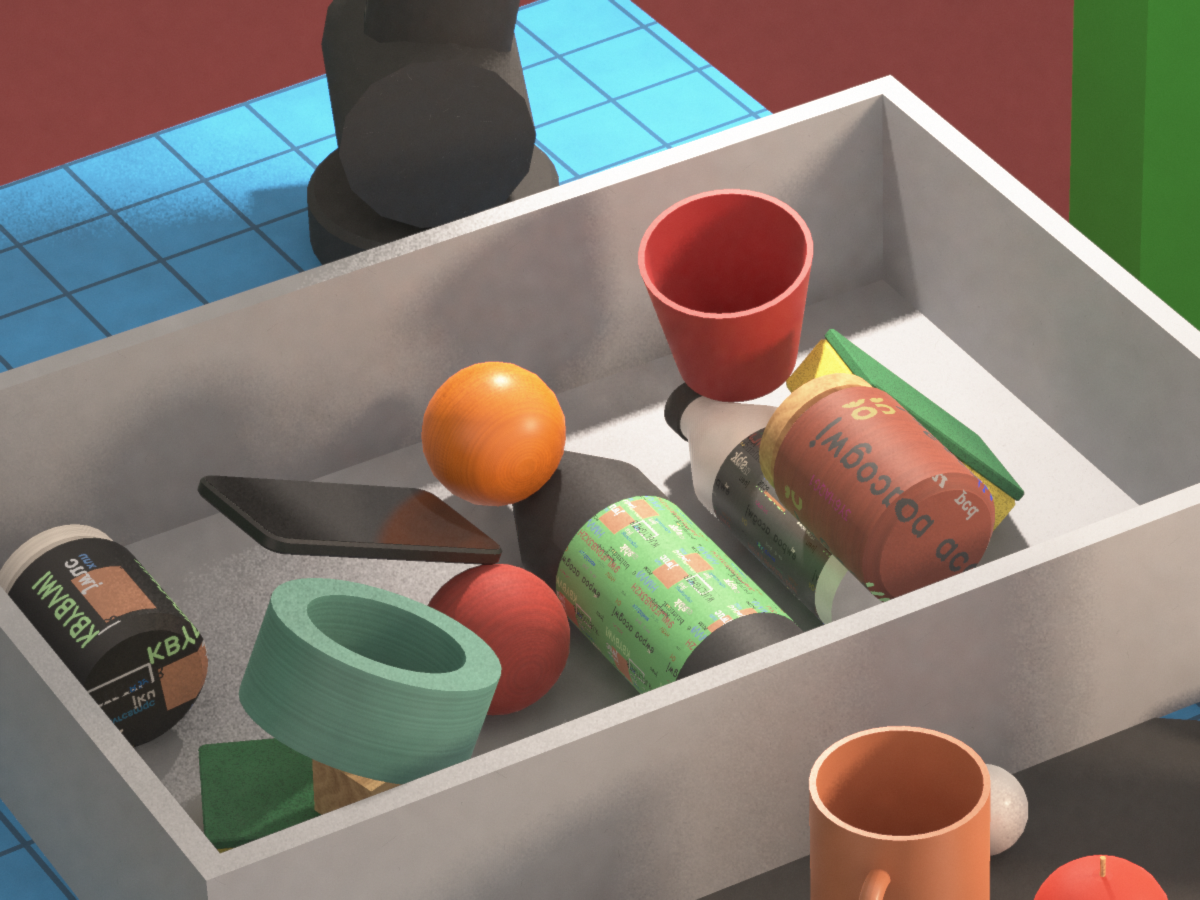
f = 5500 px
Input: Find the distance between the surface at (610, 107) and the camera. Report lengths in metres. Number only.
Output: 3.10
Input: How far into the scene is the jar at (875, 486), counting from the camera in metres? Number only.
Output: 2.57
Input: Guess how far the surface at (1072, 519) is from the lens. Report lengths in metres. Number only.
Output: 2.76
Input: Checking: how far is the phone at (348, 520) from my camera right now in metres? Number only.
Output: 2.59
Input: Estimate the camera's range to the surface at (997, 588). Report lengths in metres. Number only.
Output: 2.53
Input: For the surface at (383, 893) and the surface at (349, 417), which is farther from the camera?
Output: surface at (349, 417)
Input: Tell me the distance from the viewpoint to the surface at (564, 131). Report lengths in metres. Number only.
Output: 3.08
Input: The surface at (757, 187): more than 1.5 meters from the lens or not? Yes or no?
Output: Yes
